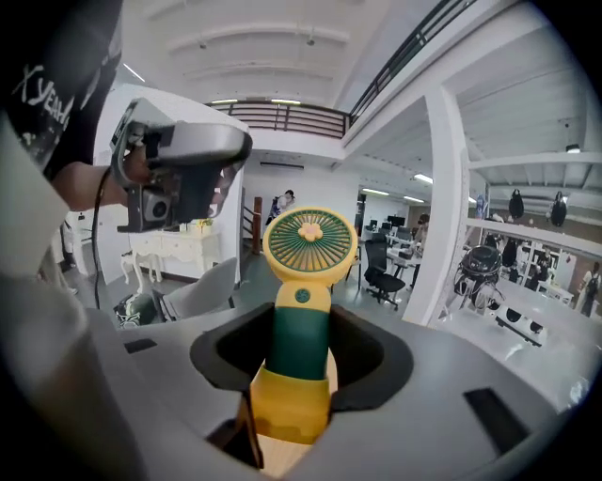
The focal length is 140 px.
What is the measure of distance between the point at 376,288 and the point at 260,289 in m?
1.992

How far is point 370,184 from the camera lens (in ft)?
15.518

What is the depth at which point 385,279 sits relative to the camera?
6.548ft

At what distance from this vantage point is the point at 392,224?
198.86 inches

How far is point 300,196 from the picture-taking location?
4372 mm

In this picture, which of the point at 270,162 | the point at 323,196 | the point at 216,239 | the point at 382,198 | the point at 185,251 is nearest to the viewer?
the point at 185,251

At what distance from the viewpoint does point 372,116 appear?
1.670m

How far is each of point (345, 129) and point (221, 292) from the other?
4125mm

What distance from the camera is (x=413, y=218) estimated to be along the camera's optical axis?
5.101 metres

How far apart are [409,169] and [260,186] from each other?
439.1 centimetres

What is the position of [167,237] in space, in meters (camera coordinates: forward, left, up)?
(1.168, 1.386, -0.001)

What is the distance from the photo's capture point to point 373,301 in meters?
1.897

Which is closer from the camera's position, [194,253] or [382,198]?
[194,253]

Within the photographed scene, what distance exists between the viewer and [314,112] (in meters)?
2.868

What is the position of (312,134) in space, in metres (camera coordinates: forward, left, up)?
(2.925, -0.278, 2.409)

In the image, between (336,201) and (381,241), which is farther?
(336,201)

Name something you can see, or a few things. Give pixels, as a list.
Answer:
- fan (308,246)

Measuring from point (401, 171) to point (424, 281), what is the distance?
353.9 cm
